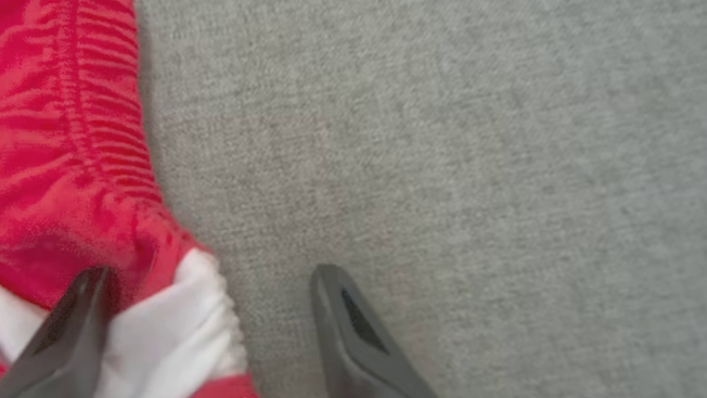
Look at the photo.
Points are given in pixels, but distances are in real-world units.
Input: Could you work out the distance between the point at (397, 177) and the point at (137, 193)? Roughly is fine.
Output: ~0.05 metres
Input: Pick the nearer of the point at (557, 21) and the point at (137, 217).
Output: the point at (137, 217)
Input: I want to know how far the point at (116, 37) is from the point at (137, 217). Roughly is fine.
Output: ~0.04 metres
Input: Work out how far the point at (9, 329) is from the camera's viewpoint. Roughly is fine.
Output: ~0.08 metres
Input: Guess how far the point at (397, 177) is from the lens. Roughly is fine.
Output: ~0.11 metres
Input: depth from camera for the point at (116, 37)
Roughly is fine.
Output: ~0.11 metres
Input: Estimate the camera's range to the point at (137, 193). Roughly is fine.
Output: ~0.09 metres
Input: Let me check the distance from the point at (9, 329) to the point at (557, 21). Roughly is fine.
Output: ~0.12 metres
